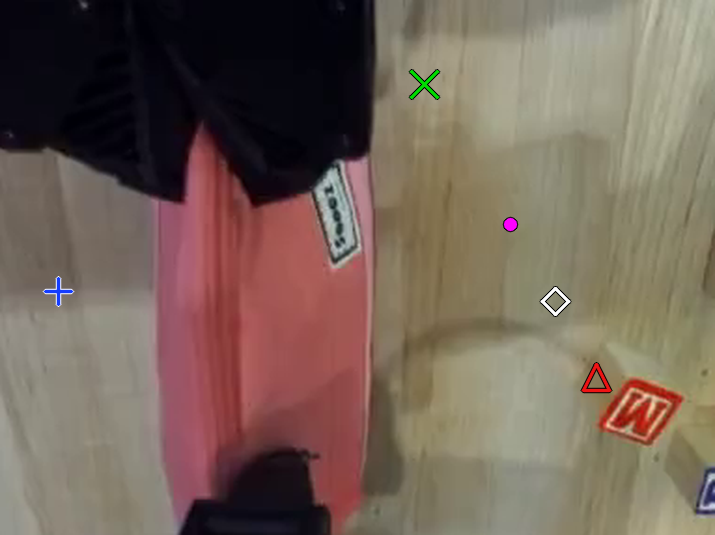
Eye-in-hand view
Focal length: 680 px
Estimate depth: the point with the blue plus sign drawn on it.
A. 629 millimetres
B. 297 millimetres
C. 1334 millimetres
B.

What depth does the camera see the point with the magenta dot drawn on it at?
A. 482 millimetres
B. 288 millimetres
B.

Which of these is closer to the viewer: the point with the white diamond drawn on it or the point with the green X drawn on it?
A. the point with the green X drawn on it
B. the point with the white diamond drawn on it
A.

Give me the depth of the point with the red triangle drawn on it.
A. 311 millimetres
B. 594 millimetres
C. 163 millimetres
A.

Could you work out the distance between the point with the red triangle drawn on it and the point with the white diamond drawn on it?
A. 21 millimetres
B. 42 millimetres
B.

